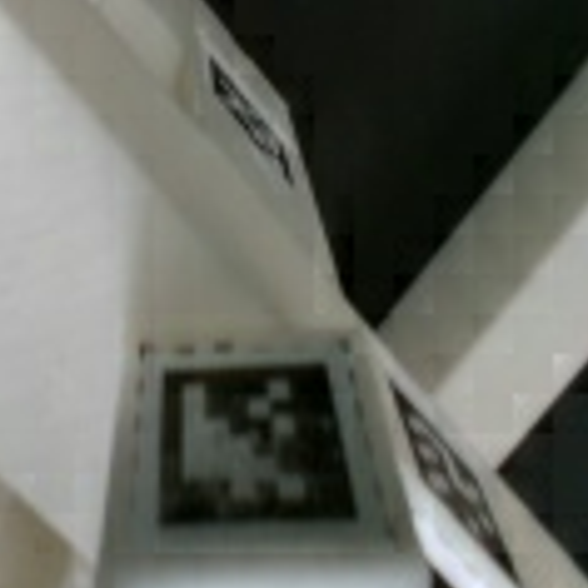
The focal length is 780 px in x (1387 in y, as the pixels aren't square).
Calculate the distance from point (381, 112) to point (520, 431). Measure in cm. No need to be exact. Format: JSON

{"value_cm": 6}

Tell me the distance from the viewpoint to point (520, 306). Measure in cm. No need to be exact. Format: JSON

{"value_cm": 19}

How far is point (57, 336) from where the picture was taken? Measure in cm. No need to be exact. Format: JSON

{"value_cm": 11}

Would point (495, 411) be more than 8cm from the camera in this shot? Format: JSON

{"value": true}

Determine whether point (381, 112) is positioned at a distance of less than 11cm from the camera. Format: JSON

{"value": false}

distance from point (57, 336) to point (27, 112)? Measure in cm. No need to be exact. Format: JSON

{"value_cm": 2}

